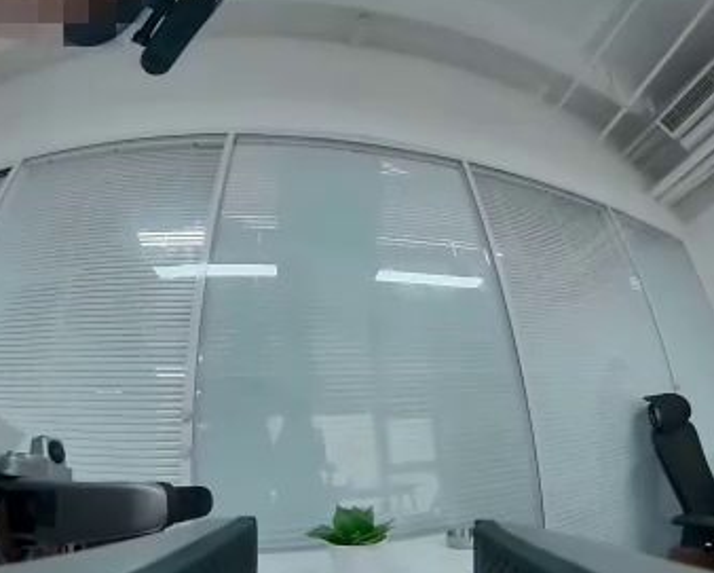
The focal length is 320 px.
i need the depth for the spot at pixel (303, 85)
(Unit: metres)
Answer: 1.686 metres.
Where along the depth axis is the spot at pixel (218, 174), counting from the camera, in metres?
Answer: 1.237 metres.
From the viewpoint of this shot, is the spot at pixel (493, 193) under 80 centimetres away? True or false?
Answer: False.
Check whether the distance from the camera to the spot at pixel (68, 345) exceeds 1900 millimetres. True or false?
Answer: False.
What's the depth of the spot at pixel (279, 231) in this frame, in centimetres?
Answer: 114.0 centimetres.
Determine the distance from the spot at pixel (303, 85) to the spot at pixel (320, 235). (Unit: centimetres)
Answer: 107.4 centimetres.
